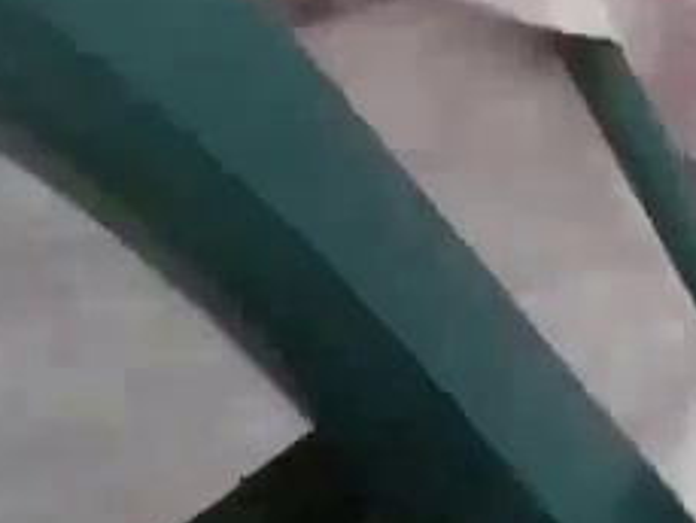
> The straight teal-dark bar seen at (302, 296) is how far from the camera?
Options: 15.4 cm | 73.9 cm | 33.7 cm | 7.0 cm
7.0 cm
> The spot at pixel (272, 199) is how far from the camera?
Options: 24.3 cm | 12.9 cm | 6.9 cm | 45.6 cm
6.9 cm
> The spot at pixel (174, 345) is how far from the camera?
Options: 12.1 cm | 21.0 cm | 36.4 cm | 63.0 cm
21.0 cm
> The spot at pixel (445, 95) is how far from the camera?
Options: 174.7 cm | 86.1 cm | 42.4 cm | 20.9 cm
20.9 cm
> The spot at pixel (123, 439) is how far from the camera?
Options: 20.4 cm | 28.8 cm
20.4 cm
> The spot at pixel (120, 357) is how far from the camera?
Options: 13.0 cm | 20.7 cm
20.7 cm
